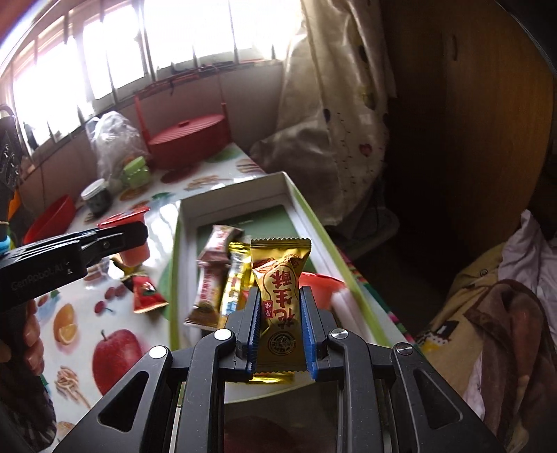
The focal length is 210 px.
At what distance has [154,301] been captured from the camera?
0.189m

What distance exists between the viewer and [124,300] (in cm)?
20.0

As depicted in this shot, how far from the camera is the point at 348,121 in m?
0.518

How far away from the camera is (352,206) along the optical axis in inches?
22.65

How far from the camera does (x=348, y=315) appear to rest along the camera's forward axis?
16.6cm

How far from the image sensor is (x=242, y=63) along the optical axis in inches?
21.39

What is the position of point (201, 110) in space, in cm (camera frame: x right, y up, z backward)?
(-24.4, 40.7, -57.0)

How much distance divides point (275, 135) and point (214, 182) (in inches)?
15.35

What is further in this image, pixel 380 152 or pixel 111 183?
pixel 380 152

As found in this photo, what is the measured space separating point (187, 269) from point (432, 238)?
90.3cm

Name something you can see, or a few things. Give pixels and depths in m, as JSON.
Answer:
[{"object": "small red packet", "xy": [146, 293], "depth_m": 0.190}, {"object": "brown-and-white bar", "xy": [213, 265], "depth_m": 0.198}, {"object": "gold peanut-candy packet", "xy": [281, 278], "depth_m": 0.114}, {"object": "gold wrapper", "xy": [237, 275], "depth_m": 0.183}]

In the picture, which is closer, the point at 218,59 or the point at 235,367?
the point at 235,367

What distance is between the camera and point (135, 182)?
386 mm

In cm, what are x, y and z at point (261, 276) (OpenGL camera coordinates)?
(-0.9, -2.2, -11.9)

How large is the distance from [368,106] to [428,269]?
739 mm

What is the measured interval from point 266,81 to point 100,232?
74.2 centimetres

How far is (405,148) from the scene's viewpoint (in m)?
0.678

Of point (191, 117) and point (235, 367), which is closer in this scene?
point (235, 367)
